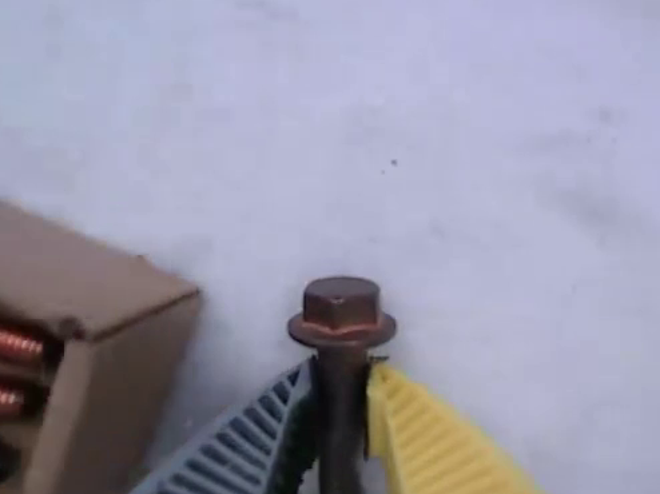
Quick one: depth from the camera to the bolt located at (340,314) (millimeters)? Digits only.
112
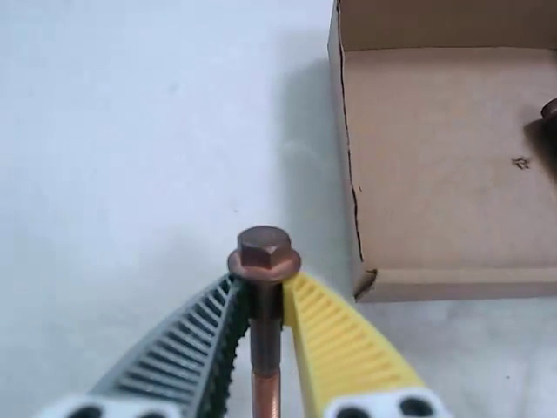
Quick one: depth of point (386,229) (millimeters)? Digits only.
192
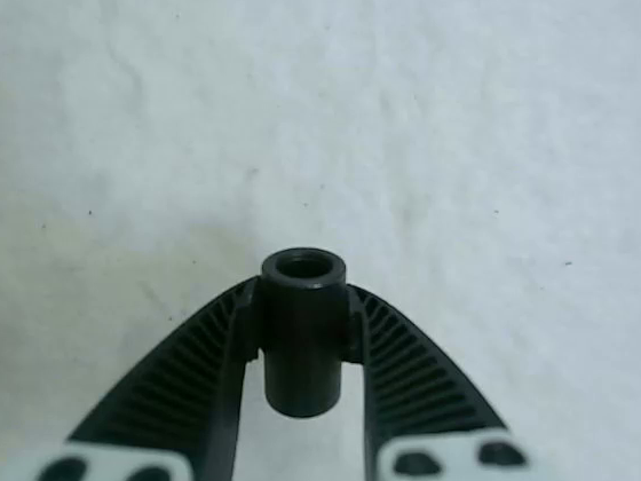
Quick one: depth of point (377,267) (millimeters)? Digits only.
189
